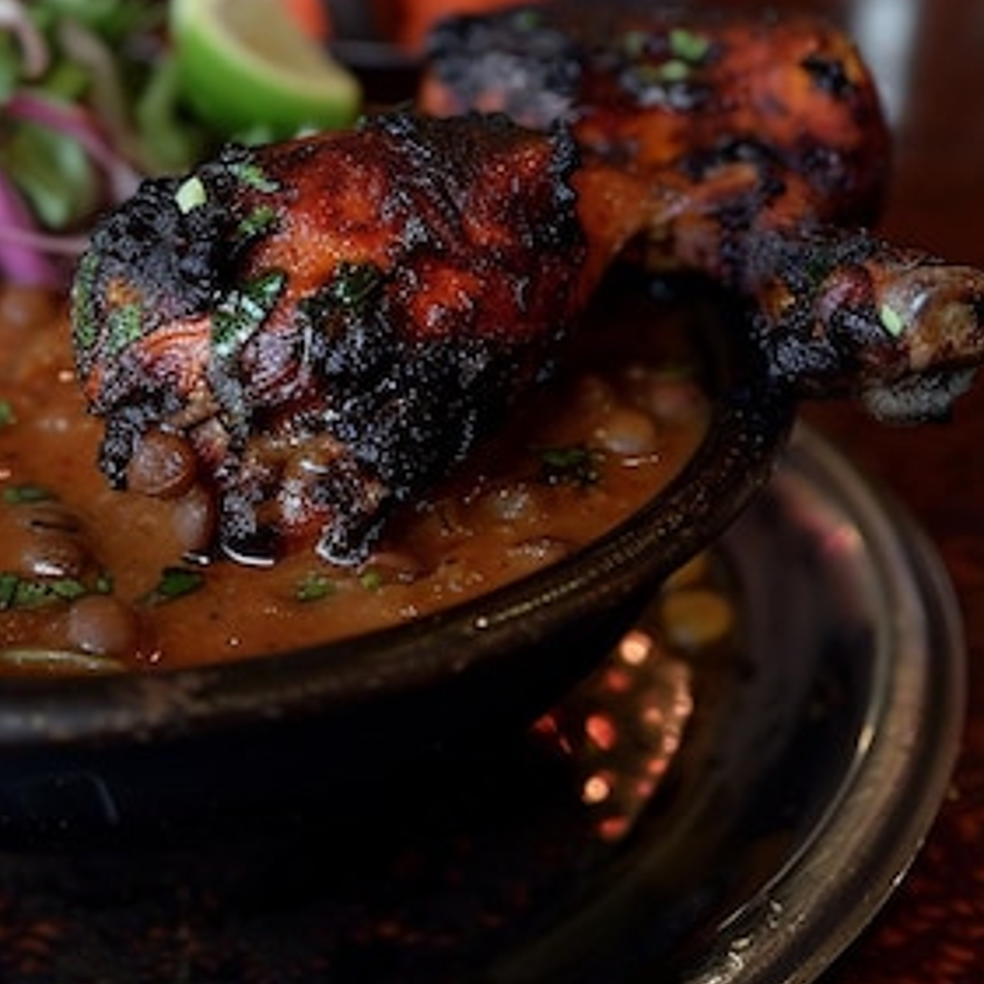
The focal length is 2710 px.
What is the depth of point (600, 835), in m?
0.346
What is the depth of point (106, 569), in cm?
31.9
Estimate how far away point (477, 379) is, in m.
0.318
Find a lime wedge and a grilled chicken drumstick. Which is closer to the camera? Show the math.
Lime wedge: pixel (253, 54), depth ~ 43.6 cm
Grilled chicken drumstick: pixel (488, 267), depth ~ 32.0 cm
Comparison: 32.0 < 43.6
Answer: grilled chicken drumstick
